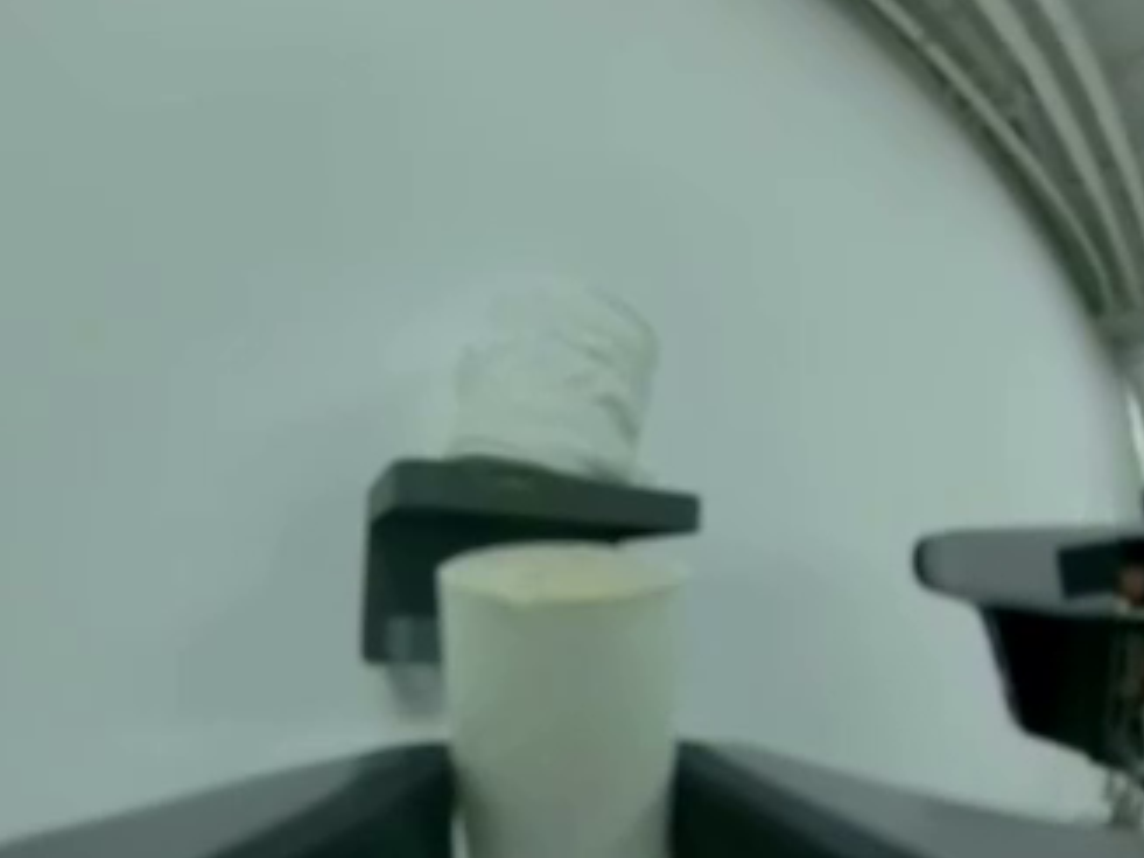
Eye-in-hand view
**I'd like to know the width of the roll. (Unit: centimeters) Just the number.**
10.1

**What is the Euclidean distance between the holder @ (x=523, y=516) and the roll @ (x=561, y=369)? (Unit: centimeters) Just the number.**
7.4

